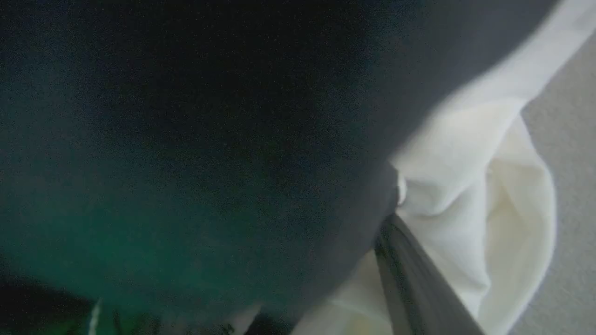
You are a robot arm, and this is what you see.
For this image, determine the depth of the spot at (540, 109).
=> 124 millimetres
